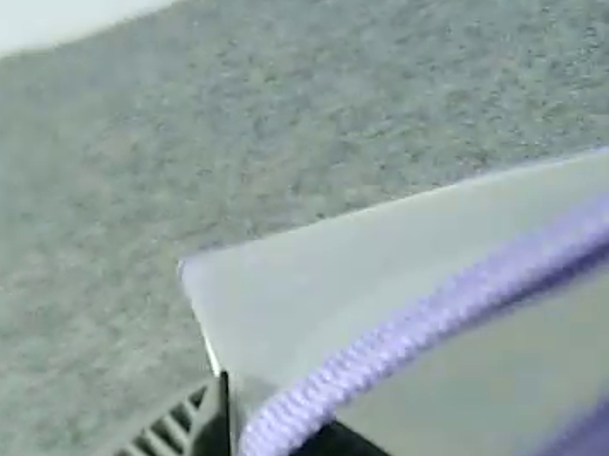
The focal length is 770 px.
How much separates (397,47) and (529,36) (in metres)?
0.07

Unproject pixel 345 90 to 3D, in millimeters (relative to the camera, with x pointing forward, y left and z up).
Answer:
(390, -20, 69)

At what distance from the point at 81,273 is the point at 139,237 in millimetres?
31

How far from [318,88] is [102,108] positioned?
0.400ft

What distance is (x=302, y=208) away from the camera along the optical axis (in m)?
0.34

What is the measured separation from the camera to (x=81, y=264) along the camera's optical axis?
351 millimetres

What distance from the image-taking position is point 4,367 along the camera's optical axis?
321 mm

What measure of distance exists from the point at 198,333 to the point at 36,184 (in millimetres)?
144

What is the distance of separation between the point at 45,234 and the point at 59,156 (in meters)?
0.06

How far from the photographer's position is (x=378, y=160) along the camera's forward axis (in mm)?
351

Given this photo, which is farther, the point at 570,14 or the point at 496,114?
the point at 570,14

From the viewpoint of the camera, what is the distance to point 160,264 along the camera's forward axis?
33.9 cm

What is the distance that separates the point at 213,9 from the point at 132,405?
0.27 m

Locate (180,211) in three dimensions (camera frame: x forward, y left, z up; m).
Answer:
(0.359, 0.057, 0.008)

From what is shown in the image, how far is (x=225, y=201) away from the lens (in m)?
0.36

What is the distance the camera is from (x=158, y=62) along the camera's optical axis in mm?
445

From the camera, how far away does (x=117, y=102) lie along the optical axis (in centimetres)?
42.9

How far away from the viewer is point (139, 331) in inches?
12.46

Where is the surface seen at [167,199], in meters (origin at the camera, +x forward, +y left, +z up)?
(0.366, 0.065, 0.013)
